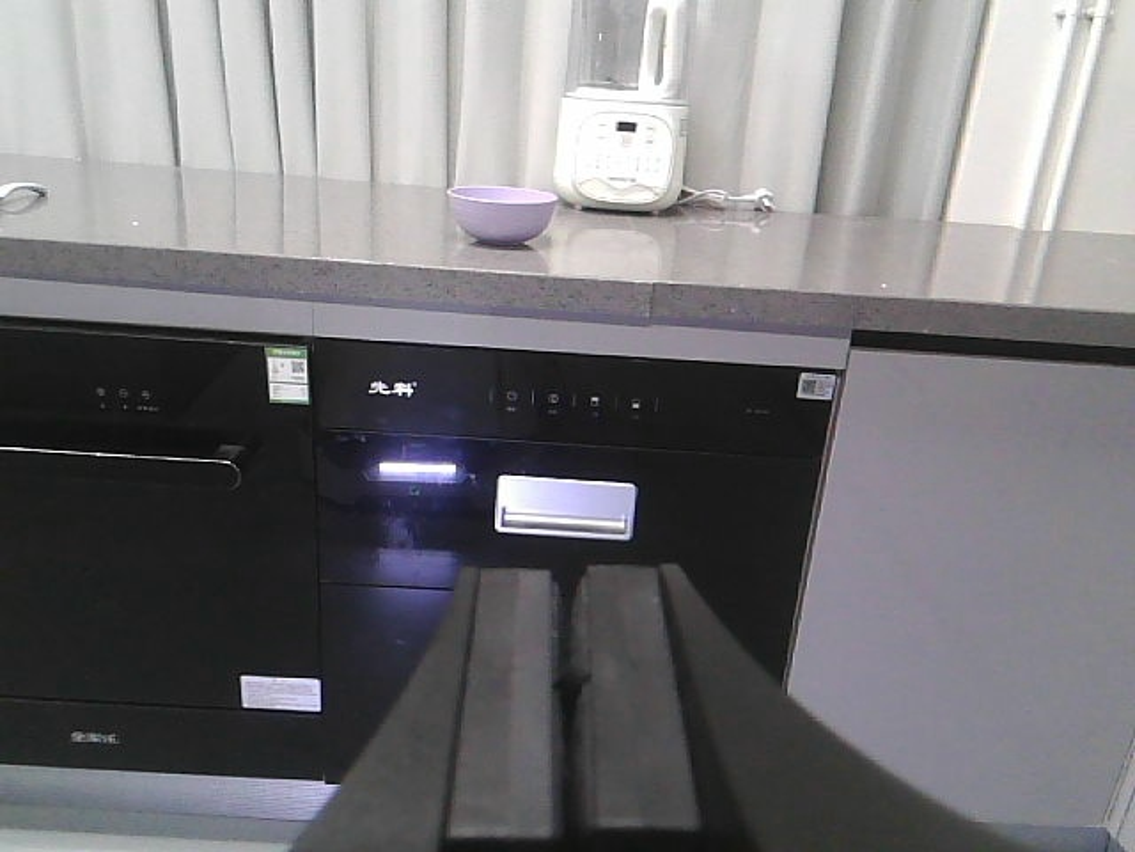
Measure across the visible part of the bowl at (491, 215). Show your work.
Real span ~ 11.6 cm
Opposite edges: (453, 215), (552, 215)
Span in pixels = 552 - 453 = 99 px
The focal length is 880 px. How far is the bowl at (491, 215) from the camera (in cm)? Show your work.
Depth = focal length * real span / span in pixels = 880 * 11.6 / 99 = 103.1 cm
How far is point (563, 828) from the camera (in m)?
0.072
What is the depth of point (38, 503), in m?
1.013
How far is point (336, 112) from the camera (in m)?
1.468
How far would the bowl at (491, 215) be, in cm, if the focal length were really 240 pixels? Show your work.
Depth = focal length * real span / span in pixels = 240 * 11.6 / 99 = 28.1 cm
